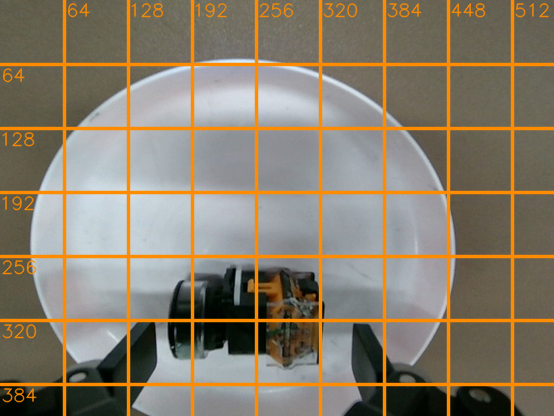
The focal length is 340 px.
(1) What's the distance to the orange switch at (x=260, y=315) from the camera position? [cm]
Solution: It's about 14.3 centimeters away.
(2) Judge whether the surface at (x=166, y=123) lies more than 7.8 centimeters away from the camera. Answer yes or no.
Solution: yes
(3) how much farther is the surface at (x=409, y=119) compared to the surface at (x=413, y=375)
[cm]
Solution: Close to 4.2 centimeters.
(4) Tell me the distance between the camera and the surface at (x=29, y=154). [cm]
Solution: Approximately 14.9 centimeters.
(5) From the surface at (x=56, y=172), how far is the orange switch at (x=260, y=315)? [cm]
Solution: Roughly 10.0 centimeters in a straight line.
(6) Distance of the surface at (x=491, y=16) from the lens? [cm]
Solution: The camera is 13.4 centimeters from the surface at (x=491, y=16).
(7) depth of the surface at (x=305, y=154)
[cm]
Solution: Around 14.8 centimeters.
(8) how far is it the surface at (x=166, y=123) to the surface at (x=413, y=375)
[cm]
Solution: Estimated: 13.1 centimeters.
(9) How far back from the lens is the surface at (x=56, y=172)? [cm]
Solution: It's roughly 13.1 centimeters from the lens.
